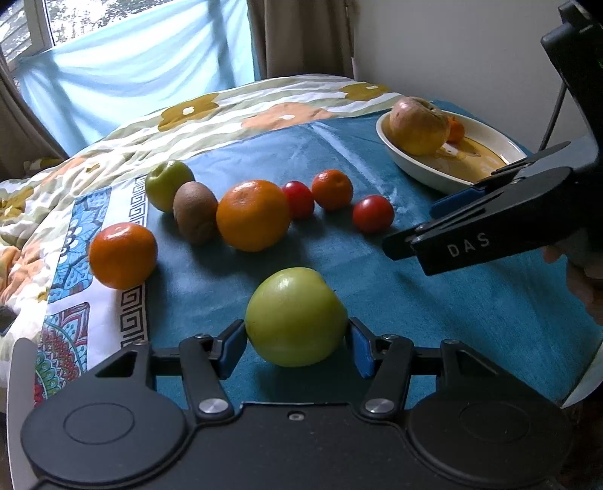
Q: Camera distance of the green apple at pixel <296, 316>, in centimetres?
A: 12.6
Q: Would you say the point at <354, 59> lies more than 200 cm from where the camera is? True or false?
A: False.
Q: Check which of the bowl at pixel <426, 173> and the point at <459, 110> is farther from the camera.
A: point at <459, 110>
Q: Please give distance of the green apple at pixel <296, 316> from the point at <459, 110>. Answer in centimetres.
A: 50.6
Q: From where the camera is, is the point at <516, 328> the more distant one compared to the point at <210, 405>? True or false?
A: True.
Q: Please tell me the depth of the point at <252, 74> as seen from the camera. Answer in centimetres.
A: 135.2
